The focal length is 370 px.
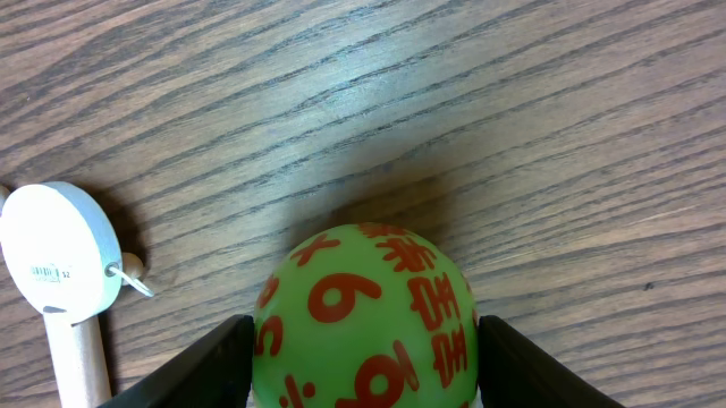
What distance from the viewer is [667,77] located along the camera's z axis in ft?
0.402

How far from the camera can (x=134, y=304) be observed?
0.469 feet

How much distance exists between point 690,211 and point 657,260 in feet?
0.066

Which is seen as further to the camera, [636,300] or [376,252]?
[636,300]

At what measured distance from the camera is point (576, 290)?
0.135m

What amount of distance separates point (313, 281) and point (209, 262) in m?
0.073

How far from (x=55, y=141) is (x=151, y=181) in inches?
1.51

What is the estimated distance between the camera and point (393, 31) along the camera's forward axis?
124 mm

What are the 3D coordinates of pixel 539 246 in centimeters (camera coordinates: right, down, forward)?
(6.5, 1.6, 13.3)

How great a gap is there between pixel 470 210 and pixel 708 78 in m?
0.089

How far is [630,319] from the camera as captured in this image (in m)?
0.136

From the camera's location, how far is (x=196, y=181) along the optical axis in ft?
0.441

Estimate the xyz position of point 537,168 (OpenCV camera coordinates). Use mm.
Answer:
(62, -12, 129)

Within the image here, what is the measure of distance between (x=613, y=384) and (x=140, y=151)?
199mm

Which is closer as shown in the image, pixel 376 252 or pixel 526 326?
pixel 376 252

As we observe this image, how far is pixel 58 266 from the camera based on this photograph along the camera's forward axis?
12.4 cm

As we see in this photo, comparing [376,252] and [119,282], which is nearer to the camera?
[376,252]

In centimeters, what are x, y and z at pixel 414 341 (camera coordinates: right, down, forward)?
(1.1, 2.8, 7.4)

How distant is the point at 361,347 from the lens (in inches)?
2.86

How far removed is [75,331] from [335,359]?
114 millimetres

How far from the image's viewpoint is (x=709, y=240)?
5.12 inches
